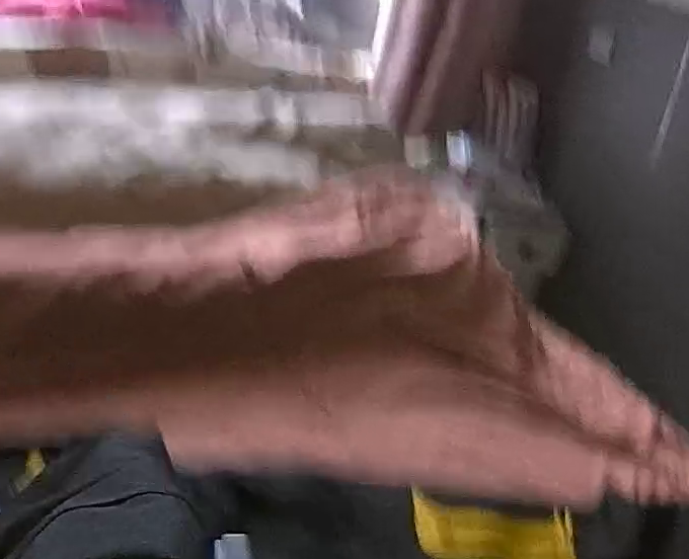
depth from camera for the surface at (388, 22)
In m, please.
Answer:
That's 1.60 metres.
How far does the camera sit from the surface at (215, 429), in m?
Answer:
The camera is 0.53 metres from the surface at (215, 429).
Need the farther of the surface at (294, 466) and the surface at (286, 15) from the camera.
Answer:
The farther one is the surface at (286, 15).
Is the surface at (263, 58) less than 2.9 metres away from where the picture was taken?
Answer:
Yes
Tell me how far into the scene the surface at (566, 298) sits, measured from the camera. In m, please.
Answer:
About 1.79 metres from the camera.
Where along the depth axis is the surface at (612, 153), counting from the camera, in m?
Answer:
The surface at (612, 153) sits about 1.66 metres away.
